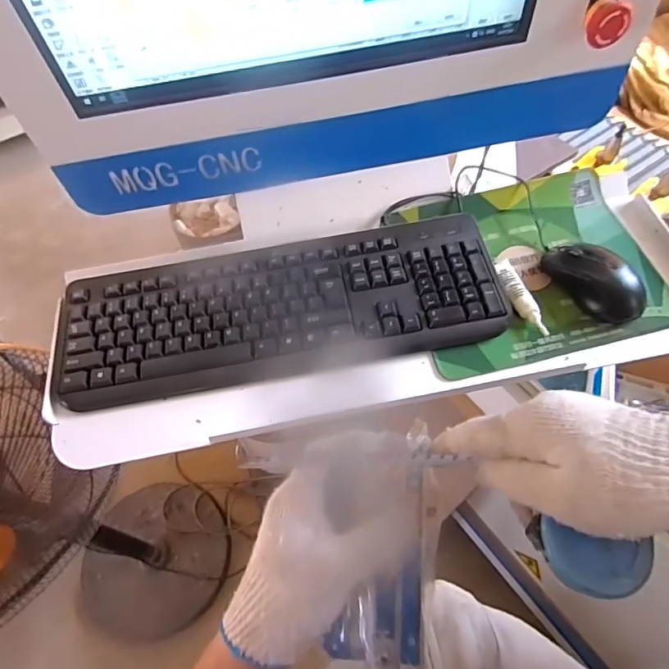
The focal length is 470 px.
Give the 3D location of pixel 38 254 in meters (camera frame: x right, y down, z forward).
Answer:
(-1.364, -0.369, 2.189)

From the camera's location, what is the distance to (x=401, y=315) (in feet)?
1.54

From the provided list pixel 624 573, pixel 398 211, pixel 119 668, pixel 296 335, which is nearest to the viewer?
pixel 624 573

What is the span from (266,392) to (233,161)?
0.818 feet

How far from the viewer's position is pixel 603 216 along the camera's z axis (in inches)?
21.87

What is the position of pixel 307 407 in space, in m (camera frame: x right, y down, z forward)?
(-0.026, 0.069, 0.448)

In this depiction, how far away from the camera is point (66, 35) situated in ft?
1.27

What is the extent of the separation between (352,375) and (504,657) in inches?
9.87

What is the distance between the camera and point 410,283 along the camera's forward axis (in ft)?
1.60

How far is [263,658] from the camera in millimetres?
297

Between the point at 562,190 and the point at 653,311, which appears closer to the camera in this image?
the point at 653,311

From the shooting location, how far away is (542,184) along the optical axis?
0.55 meters

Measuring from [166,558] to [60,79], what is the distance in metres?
1.40

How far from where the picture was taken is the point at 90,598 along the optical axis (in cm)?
140.8

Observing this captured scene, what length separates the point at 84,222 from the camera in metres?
2.21

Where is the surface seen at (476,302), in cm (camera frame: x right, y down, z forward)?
(14.0, -3.1, 46.8)

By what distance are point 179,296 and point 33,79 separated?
0.741 ft

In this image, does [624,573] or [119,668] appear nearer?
[624,573]

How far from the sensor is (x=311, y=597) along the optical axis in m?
0.30

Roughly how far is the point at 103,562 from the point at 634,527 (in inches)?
60.65

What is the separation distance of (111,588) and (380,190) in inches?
57.12

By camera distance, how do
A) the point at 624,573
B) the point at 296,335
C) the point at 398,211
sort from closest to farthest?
the point at 624,573
the point at 296,335
the point at 398,211

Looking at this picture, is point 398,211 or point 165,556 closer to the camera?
point 398,211
